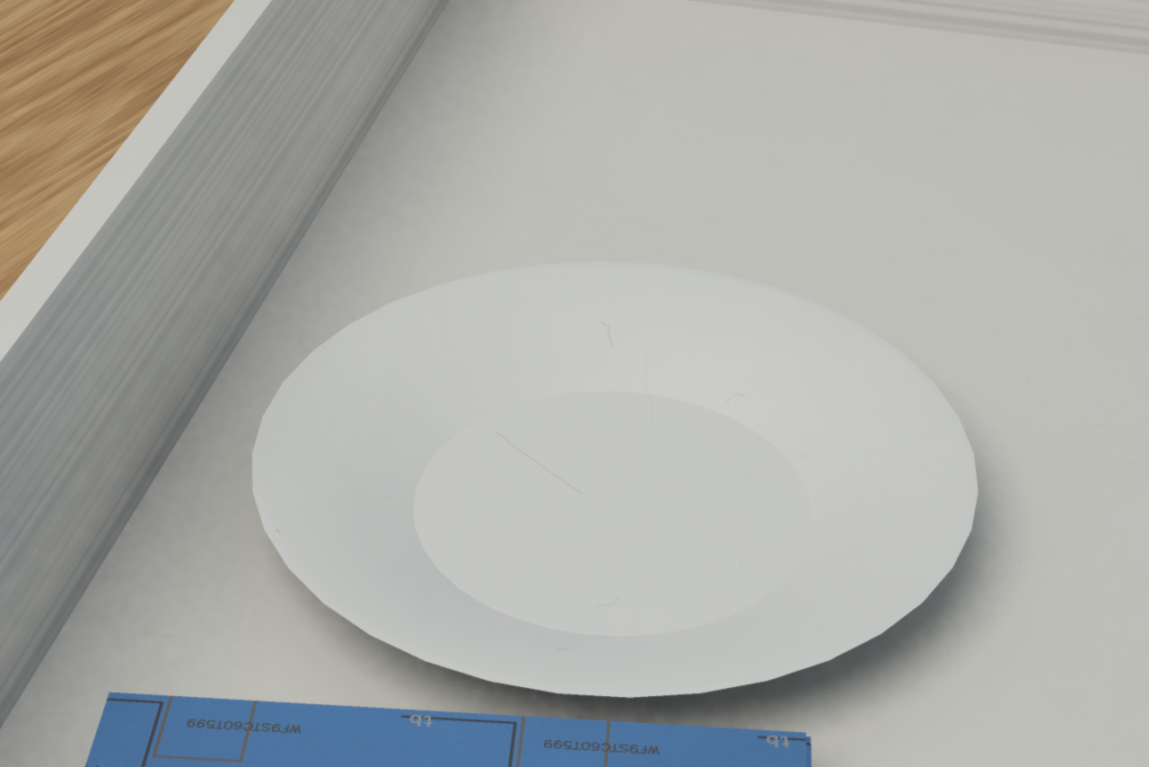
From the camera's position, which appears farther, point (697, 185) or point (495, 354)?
point (697, 185)

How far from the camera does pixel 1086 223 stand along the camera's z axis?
636 millimetres

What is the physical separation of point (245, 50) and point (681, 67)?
179mm

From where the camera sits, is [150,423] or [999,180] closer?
[150,423]

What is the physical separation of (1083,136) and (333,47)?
0.677 feet

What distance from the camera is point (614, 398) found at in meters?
0.561

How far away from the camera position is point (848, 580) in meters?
0.497

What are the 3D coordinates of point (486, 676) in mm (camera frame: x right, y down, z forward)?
(-17, 55, 462)

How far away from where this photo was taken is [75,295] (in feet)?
1.573

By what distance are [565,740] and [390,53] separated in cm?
27.9

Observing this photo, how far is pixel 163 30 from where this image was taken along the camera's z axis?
0.721m

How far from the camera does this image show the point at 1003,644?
0.499 meters

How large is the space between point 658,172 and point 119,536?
197 mm

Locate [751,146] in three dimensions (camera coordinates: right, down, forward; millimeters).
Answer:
(48, -64, 665)

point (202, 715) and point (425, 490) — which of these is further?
point (425, 490)

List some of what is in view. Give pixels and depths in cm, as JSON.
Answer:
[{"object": "plate", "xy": [614, 479], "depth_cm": 53.6}]

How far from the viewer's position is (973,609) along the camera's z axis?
0.508 metres

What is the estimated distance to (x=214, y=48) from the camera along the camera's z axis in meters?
0.551
